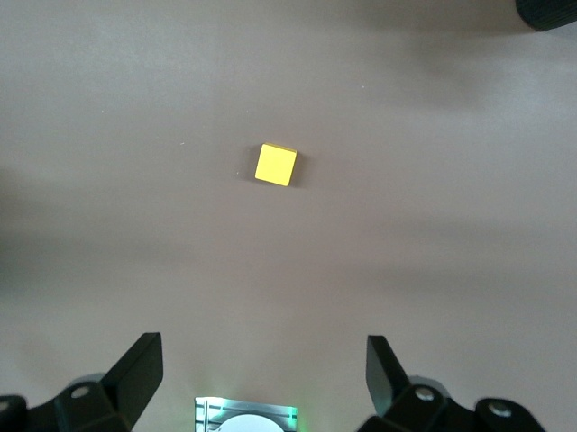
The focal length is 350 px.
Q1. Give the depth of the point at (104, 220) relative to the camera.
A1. ~0.579 meters

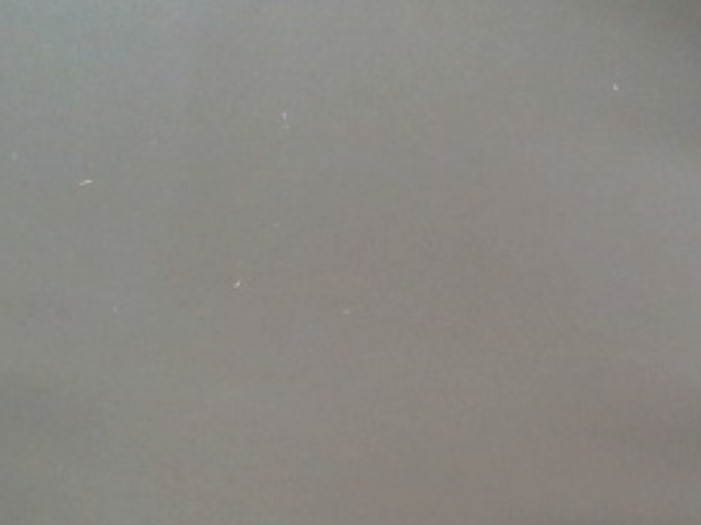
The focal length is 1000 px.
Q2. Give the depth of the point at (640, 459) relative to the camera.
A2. ~0.552 meters

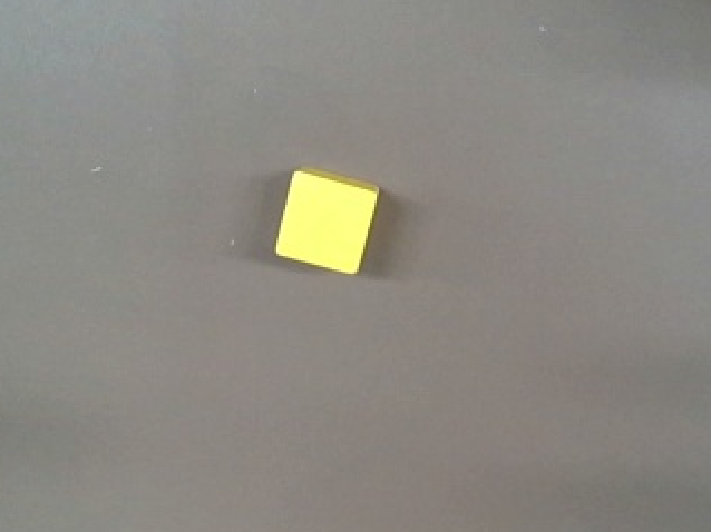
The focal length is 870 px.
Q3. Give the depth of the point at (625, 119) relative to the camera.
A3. ~0.529 meters

